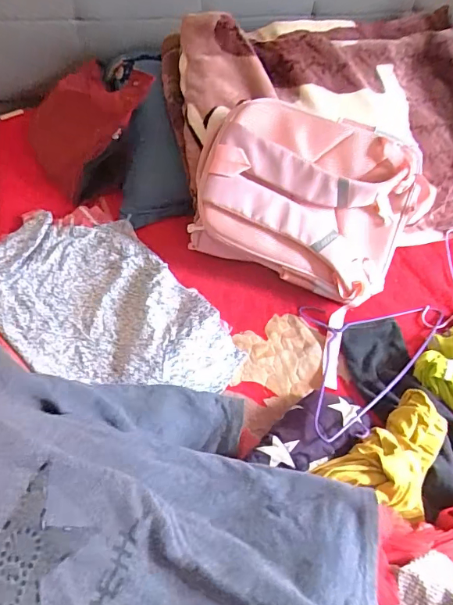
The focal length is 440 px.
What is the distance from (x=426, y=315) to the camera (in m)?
0.891

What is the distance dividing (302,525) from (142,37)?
116.8 cm

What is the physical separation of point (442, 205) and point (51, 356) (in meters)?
0.903

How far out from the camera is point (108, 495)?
39.8cm

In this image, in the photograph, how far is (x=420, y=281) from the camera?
93.8 centimetres

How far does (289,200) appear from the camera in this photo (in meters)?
0.818

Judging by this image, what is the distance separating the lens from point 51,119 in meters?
1.048

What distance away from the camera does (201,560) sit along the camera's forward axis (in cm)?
40.8

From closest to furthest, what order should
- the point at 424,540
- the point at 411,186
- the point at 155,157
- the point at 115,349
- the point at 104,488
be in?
1. the point at 104,488
2. the point at 424,540
3. the point at 115,349
4. the point at 411,186
5. the point at 155,157

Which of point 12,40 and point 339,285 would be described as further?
point 12,40

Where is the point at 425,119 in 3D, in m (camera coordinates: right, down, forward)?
(0.446, -0.411, 0.987)

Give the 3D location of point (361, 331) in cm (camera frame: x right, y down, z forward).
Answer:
(25.7, 5.6, 84.1)

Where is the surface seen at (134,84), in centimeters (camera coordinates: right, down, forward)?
(-18.3, -43.4, 87.7)

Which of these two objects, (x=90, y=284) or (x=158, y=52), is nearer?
(x=90, y=284)

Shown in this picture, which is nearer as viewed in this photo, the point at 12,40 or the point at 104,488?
the point at 104,488

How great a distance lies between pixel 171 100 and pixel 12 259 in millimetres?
485

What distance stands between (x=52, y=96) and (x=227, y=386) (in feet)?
2.553

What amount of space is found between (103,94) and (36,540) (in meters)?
0.853

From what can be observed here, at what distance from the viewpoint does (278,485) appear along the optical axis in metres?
0.497

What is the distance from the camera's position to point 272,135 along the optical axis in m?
0.812

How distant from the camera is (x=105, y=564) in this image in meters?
0.381

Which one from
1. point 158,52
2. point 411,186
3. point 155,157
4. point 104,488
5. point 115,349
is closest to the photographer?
point 104,488

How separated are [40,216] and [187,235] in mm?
307
